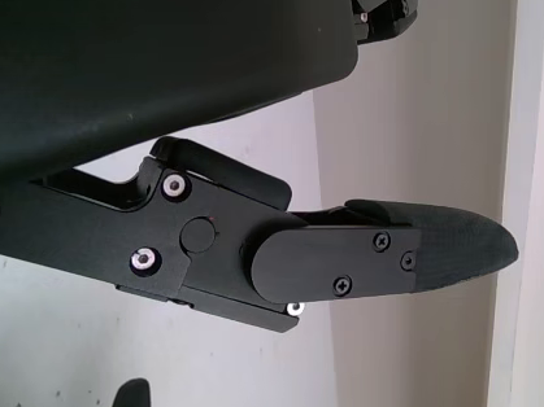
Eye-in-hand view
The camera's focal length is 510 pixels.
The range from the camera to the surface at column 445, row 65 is 47.8 centimeters.
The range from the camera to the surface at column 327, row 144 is 57.1 centimeters.
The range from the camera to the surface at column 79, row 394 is 28.8 centimeters.
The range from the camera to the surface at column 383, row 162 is 54.9 centimeters.
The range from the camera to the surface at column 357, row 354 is 68.8 centimeters.
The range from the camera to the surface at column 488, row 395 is 56.6 centimeters.
